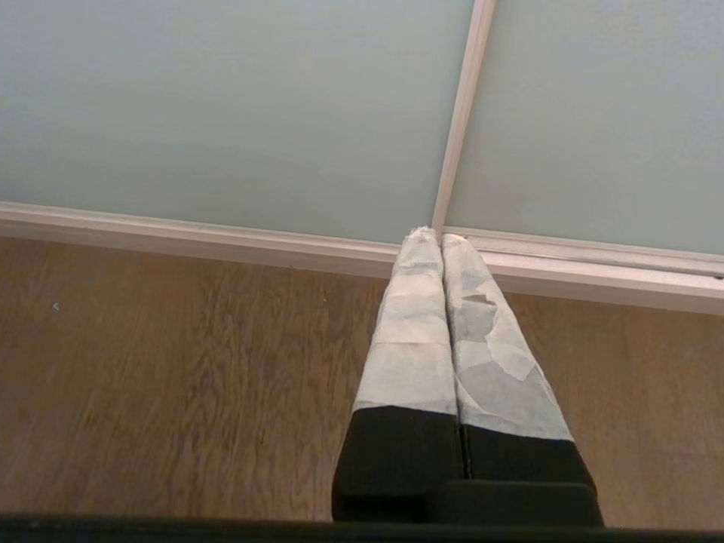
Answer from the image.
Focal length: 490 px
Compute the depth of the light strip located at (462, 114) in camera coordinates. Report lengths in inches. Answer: 18.0 inches.
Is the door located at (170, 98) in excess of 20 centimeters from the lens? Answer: Yes.
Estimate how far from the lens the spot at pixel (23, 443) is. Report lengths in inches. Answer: 26.0 inches.
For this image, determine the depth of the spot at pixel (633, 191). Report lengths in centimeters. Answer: 52.1 centimeters.
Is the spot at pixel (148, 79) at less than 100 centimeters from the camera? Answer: Yes.
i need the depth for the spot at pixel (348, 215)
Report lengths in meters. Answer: 0.637 meters.
